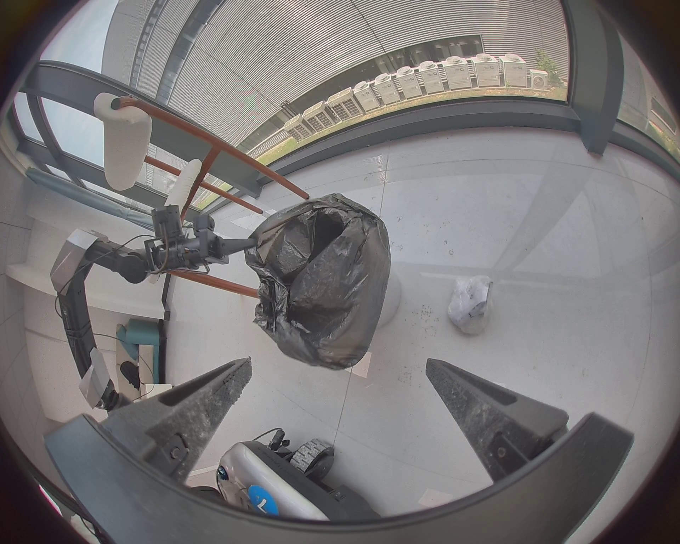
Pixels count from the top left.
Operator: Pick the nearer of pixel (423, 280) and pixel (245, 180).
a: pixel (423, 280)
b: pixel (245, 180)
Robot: a: pixel (423, 280)
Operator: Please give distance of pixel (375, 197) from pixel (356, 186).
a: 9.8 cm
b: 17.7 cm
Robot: a: 9.8 cm
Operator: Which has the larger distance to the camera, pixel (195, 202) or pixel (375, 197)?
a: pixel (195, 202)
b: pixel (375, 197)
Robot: a: pixel (195, 202)
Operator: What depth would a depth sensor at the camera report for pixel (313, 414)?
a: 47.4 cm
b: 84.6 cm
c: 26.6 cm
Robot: a: 47.4 cm
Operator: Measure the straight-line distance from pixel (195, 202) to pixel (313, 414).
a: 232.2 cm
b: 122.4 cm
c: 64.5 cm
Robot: a: 232.2 cm
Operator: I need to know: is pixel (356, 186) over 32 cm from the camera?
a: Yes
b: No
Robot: a: Yes
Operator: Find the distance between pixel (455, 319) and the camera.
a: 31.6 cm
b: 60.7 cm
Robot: a: 31.6 cm
